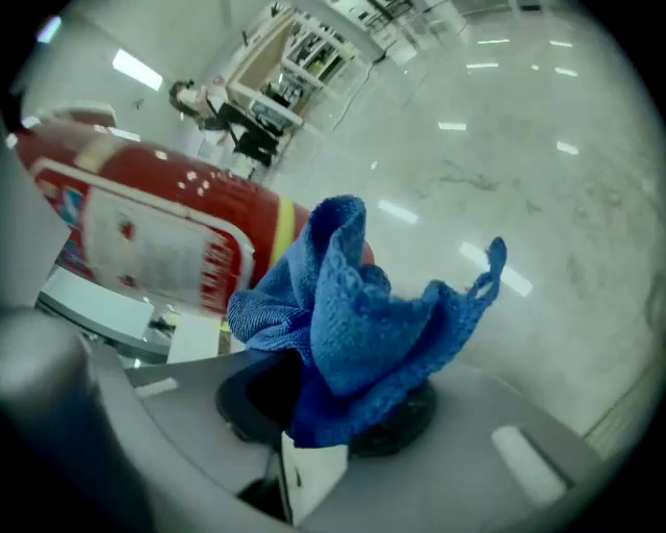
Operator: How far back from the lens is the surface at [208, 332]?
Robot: It's about 843 millimeters away.
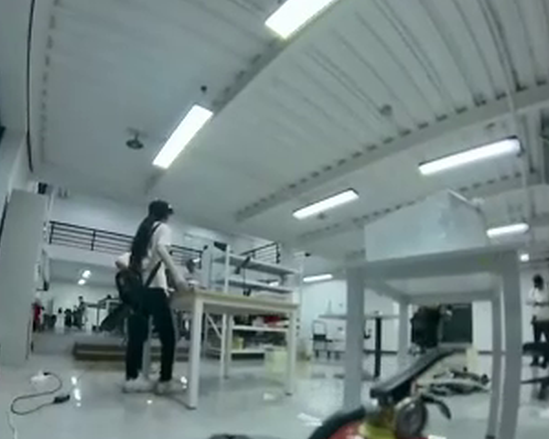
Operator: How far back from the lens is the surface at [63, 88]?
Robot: It's about 2289 millimeters away.
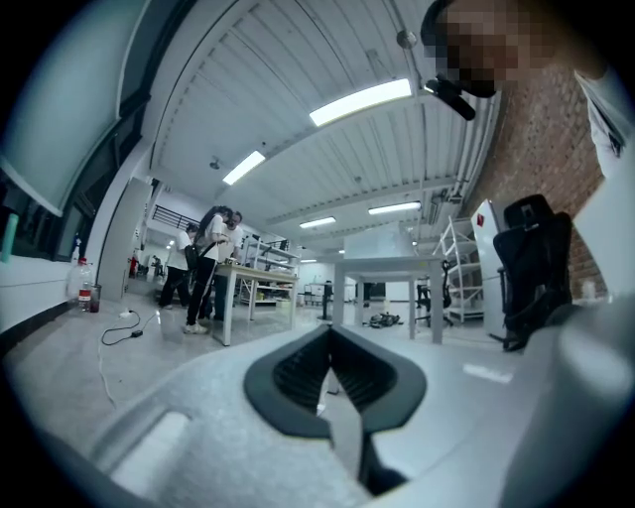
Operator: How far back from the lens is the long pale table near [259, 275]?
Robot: It's about 1428 millimeters away.
